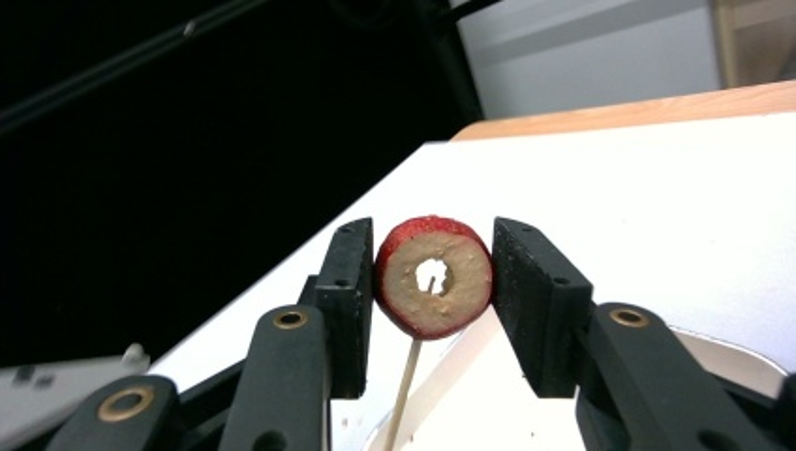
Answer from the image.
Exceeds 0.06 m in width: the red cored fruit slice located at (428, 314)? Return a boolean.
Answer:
false
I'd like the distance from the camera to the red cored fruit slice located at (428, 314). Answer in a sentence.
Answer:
The depth at the red cored fruit slice located at (428, 314) is 0.082 m.
